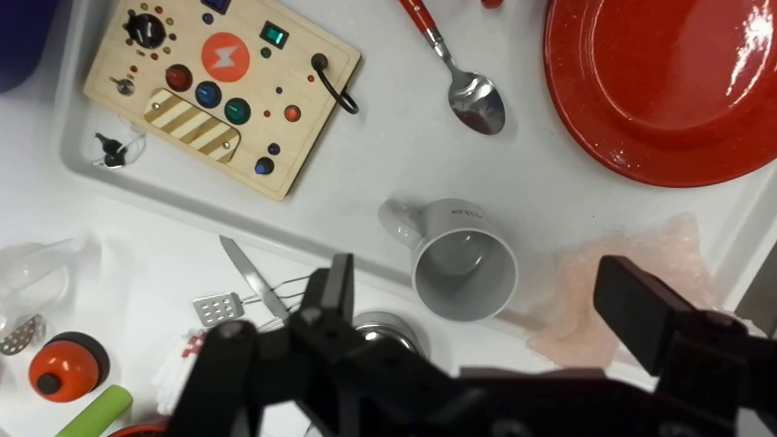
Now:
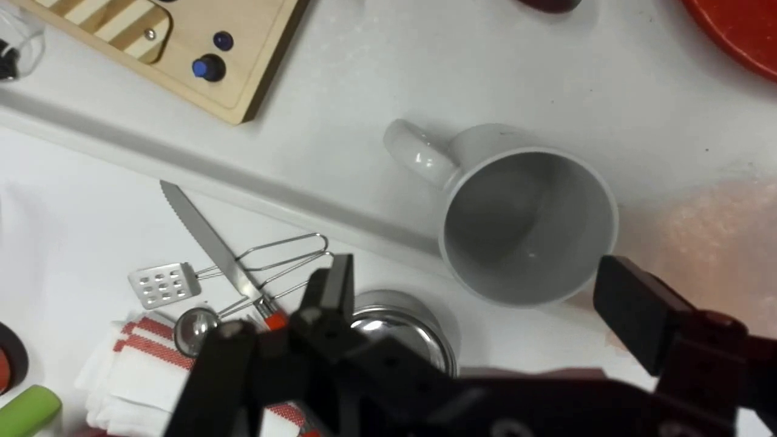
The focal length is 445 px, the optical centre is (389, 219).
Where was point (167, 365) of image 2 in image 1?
hidden
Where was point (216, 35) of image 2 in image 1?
[269, 146]
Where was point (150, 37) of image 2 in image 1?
[226, 147]
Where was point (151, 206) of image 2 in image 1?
[212, 252]
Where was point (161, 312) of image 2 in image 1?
hidden
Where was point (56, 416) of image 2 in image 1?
[127, 409]
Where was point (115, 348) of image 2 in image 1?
[183, 355]
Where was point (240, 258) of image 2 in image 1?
[274, 289]
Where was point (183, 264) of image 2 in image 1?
[232, 294]
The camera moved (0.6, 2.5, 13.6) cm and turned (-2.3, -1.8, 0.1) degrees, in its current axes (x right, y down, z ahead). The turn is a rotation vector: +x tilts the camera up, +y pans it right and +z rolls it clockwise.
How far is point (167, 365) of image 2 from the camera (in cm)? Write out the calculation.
Match in image 1: hidden, so can't triangulate
Depth by eye: about 31.5 cm
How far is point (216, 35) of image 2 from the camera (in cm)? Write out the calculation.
Match in image 1: (269, 146)
Lens distortion: small
Corrected for the turn = (269, 146) rotated by (2.3, 1.8, -0.1) degrees = (283, 128)
Parallax in y = 128 - 35 = 93 px
Pixels from centre = 128 - 219 = -91 px
Depth = (focal length * move down - pixels from centre * move ahead) / parallax = (445 * 2.5 - (-91) * 13.6) / 93 = (1112.5 - (-1237.6)) / 93 = 2350.1 / 93 = 25.3 cm
